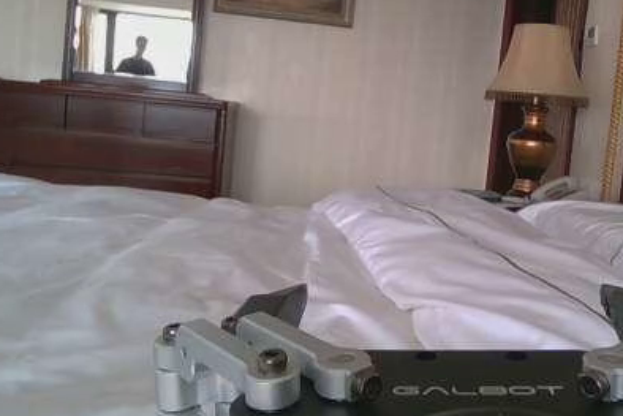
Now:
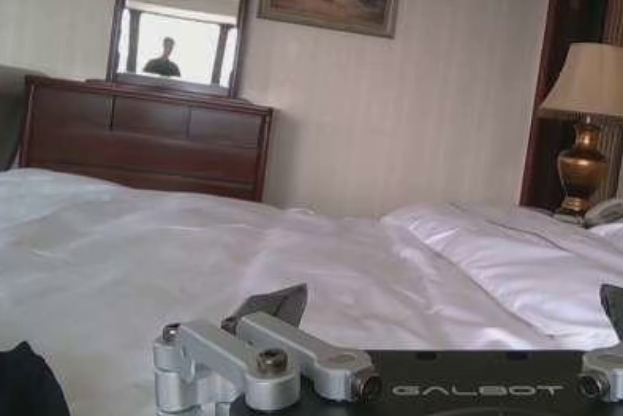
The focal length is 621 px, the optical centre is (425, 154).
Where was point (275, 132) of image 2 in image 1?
[235, 125]
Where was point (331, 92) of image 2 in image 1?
[291, 84]
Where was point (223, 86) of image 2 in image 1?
[182, 81]
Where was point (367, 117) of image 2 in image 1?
[329, 108]
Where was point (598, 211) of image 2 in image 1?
[544, 191]
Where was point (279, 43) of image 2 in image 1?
[236, 36]
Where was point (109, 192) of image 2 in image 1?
[20, 187]
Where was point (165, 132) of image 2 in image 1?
[119, 129]
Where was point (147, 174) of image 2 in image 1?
[103, 172]
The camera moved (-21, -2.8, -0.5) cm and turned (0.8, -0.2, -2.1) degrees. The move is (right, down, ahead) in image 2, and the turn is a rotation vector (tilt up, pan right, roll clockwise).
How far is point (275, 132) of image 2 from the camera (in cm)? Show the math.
Same point in image 1: (235, 125)
Lens distortion: small
Without the rotation = (235, 125) rotated by (-0.8, 0.2, 2.1) degrees = (239, 127)
Shift in x = 239 - 275 = -36 px
Pixels from centre = 239 - 425 = -186 px
Depth = (focal length · move right - pixels from centre · move ahead) / shift = (621 · (-21) - (-186) · (-0.5)) / (-36) = (-13041 - 93) / (-36) = -13134 / (-36) = 364.8 cm
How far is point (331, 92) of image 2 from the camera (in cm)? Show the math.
Same point in image 1: (291, 84)
Lens distortion: small
Without the rotation = (291, 84) rotated by (-0.8, 0.2, 2.1) degrees = (296, 88)
Shift in x = 296 - 331 = -35 px
Pixels from centre = 296 - 425 = -129 px
Depth = (focal length · move right - pixels from centre · move ahead) / shift = (621 · (-21) - (-129) · (-0.5)) / (-35) = (-13041 - 64.5) / (-35) = -13105.5 / (-35) = 374.4 cm
